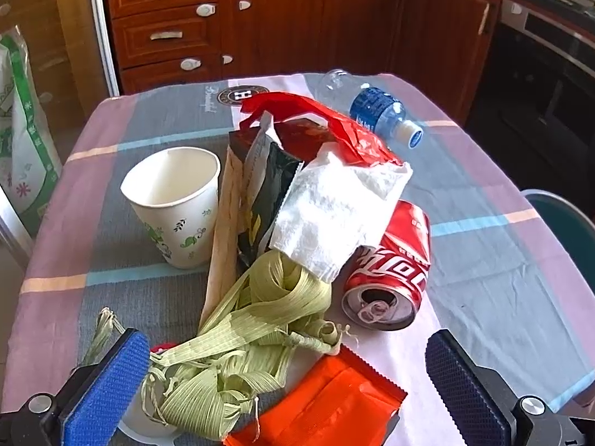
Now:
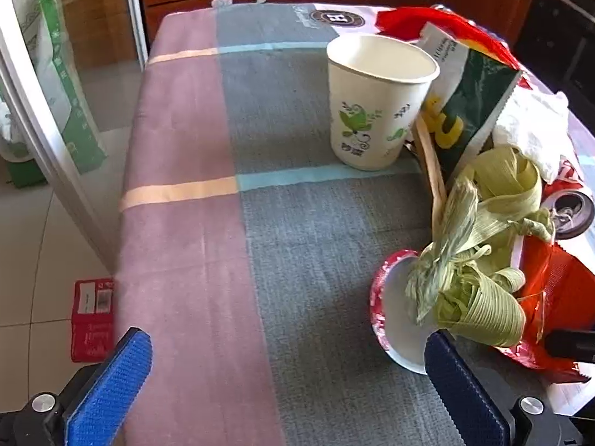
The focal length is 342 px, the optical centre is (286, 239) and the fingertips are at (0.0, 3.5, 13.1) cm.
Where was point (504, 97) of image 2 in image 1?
[287, 195]
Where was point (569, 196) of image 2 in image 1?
[376, 290]
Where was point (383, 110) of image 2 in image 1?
[163, 226]
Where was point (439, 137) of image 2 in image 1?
[250, 233]
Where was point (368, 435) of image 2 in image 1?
out of view
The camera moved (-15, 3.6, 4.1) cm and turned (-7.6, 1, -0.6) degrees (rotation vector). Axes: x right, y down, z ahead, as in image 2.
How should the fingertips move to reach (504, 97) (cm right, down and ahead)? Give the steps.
Same point in image 1: (287, 195)
Lens distortion: too large to triangulate
Depth by eye: about 18.0 cm
Right of the camera: about 14.6 cm
Down from the camera: about -9.5 cm
Offset = (right, down, depth) - fingertips = (14.6, -9.5, 18.0) - (0.0, 3.5, 13.1) = (14.6, -13.0, 4.9) cm
Between the fingers? no
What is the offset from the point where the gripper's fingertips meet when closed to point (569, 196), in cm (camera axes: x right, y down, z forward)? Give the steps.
Same point in image 1: (376, 290)
Lens distortion: too large to triangulate
Depth by eye: about 18.4 cm
Right of the camera: about 20.5 cm
Down from the camera: about -3.1 cm
Offset = (right, down, depth) - fingertips = (20.5, -3.1, 18.4) - (0.0, 3.5, 13.1) = (20.5, -6.6, 5.3) cm
Between the fingers? no
